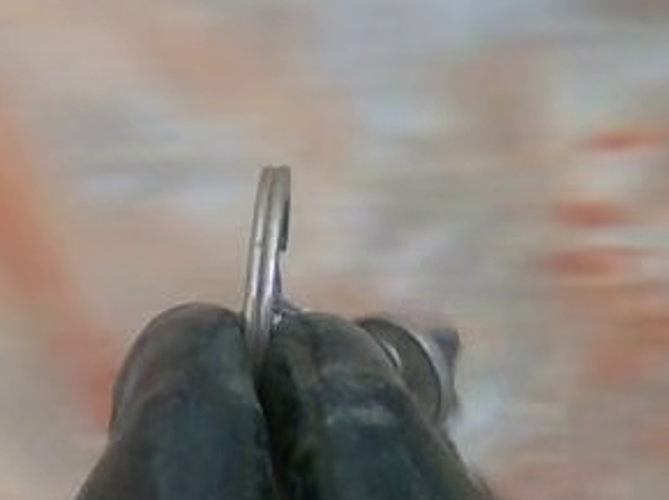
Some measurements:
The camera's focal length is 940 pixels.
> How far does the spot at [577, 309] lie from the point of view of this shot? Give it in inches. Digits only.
11.6
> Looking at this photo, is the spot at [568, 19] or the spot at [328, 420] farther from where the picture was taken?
spot at [568, 19]
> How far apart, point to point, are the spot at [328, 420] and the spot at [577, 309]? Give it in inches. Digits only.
9.3
